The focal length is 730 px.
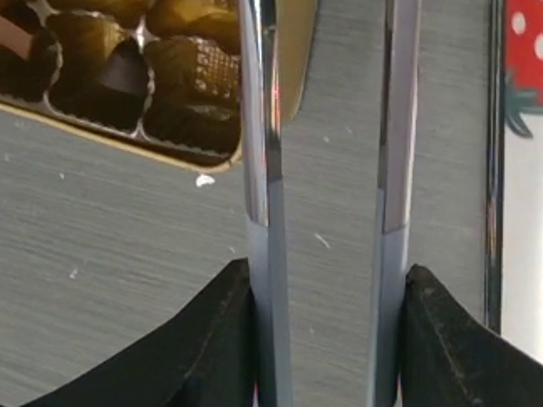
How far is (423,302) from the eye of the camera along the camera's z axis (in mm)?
113

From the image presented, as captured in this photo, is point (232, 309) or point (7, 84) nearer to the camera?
point (232, 309)

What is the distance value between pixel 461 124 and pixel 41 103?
0.574 feet

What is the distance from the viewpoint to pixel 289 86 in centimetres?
30.6

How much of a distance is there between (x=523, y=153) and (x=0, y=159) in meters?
0.272

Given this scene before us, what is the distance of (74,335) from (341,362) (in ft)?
0.528

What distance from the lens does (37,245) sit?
415mm

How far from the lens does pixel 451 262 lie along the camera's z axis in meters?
0.323

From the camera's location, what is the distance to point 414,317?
112 mm

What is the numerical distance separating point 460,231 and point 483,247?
0.012 meters

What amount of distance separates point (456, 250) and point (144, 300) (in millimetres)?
174

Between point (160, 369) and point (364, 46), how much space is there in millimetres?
235

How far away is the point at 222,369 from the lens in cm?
10.0

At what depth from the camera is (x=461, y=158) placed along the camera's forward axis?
30.4cm

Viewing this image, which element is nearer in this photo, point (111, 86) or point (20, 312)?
point (111, 86)

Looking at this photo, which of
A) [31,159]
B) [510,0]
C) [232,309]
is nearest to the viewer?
[232,309]

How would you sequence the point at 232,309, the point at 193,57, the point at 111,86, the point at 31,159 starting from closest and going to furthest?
the point at 232,309, the point at 193,57, the point at 111,86, the point at 31,159

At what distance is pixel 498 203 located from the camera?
0.940 ft

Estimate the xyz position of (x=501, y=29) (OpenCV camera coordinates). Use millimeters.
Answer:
(87, -66, 265)

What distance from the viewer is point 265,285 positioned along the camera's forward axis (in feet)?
0.420

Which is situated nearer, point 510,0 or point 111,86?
point 510,0

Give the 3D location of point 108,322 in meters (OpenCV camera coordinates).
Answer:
(-0.090, 0.066, 0.417)

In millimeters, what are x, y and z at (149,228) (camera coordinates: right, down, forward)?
(-61, 13, 381)
